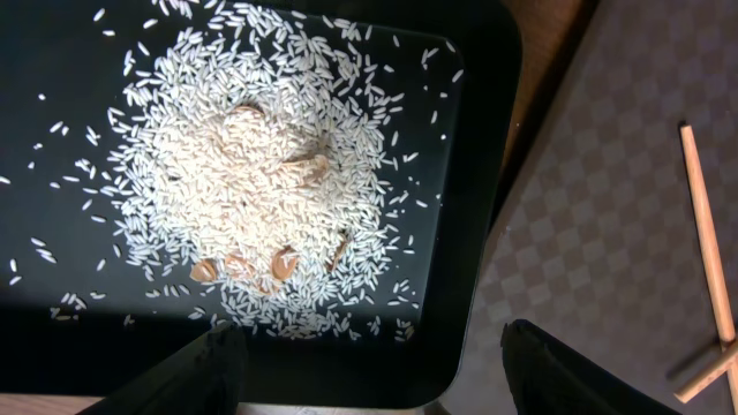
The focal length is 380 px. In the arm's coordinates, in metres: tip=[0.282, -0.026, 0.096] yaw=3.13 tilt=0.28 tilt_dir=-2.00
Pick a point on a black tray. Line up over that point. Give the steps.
Black tray: at (73, 359)
Spot straight below the gripper: (347, 233)
Offset right in the image ≈ -0.132 m
Offset up in the image ≈ -0.057 m
Image right, in the arm's axes = (cos(yaw), sin(yaw)) = (cos(3.13), sin(3.13)) = (-1.000, 0.012)
Image up, in the arm's axes = (-sin(yaw), cos(yaw)) = (-0.012, -1.000)
Move = offset right × image right + offset up × image up = -0.132 × (-1.000, 0.012) + (-0.057) × (-0.012, -1.000) = (0.133, 0.055) m
Goal = tip + move = (0.282, -0.026) + (0.133, 0.055) = (0.415, 0.029) m
Distance to move = √(0.133² + 0.055²) = 0.144 m
Already lined up (within 0.02 m)? 0.144 ≥ 0.02, so no
